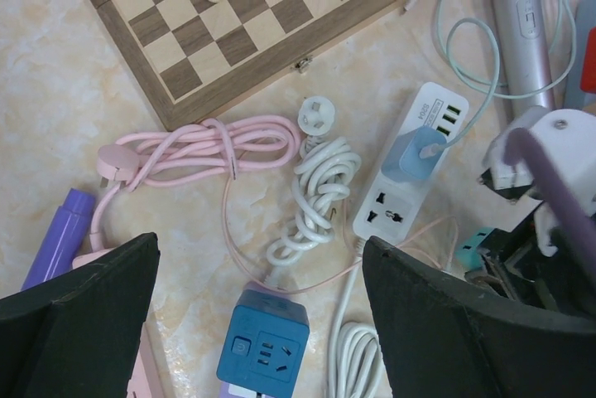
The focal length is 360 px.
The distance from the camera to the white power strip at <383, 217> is 32.6 cm.
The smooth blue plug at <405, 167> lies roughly 18.5 cm from the fingertips.
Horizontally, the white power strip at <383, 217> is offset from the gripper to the right.
